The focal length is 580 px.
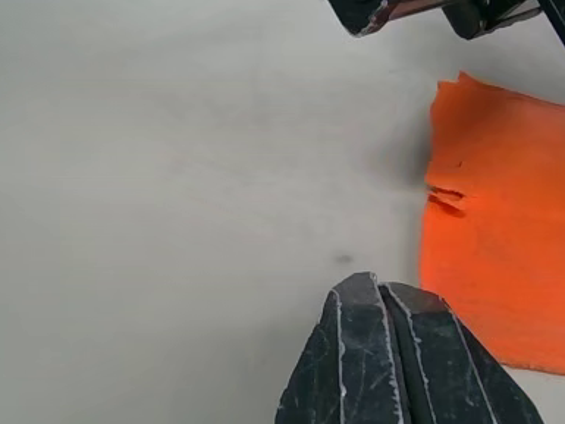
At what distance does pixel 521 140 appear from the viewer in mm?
129

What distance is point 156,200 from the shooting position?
0.410 feet

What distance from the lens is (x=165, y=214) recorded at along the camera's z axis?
12.2 centimetres

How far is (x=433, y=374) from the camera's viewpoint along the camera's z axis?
0.212ft

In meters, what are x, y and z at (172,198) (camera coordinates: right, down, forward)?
(-0.023, -0.003, 0.125)

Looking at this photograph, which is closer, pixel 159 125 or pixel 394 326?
pixel 394 326

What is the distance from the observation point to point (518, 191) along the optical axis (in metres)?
0.118

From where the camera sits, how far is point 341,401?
0.061m

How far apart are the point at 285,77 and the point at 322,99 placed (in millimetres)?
12

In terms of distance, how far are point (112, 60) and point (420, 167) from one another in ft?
0.272

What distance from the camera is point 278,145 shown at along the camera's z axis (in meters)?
0.134

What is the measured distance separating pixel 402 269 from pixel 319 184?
0.027 meters

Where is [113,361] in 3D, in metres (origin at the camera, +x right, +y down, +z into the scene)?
(-0.029, 0.026, 0.102)

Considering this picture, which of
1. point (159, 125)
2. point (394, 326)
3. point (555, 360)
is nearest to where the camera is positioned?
point (394, 326)

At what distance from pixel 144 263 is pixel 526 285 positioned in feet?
0.250

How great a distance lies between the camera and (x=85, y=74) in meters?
0.149

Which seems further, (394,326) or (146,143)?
(146,143)

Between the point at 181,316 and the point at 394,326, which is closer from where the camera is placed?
the point at 394,326

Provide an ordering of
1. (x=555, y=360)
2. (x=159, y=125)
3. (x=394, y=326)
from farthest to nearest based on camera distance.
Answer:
1. (x=159, y=125)
2. (x=555, y=360)
3. (x=394, y=326)

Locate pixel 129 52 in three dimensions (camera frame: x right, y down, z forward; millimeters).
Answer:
(-39, -41, 154)

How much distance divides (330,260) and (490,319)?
1.30 inches

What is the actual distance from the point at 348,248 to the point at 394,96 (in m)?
0.048

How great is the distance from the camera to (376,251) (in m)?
0.115
